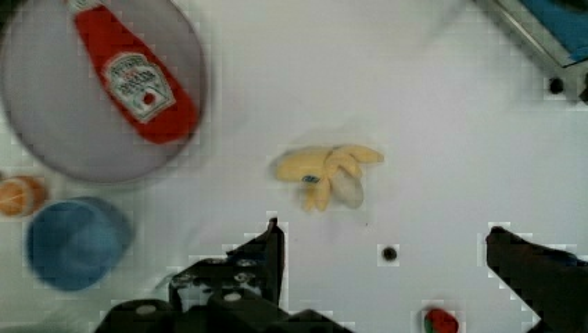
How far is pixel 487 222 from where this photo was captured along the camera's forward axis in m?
0.51

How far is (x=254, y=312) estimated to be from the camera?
0.09 metres

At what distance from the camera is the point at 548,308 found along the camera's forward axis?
0.13m

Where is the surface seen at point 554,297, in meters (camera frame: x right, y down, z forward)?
(0.077, 0.041, 0.131)

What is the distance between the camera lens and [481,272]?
506 millimetres

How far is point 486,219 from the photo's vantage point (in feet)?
1.68

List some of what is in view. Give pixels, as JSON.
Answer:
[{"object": "banana", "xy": [330, 171]}, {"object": "white table", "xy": [429, 110]}]

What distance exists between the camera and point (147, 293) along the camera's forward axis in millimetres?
494

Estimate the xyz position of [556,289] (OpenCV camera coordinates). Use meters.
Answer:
(0.078, 0.039, 0.130)

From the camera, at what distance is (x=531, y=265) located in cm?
14.3

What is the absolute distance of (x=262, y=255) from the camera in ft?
0.42
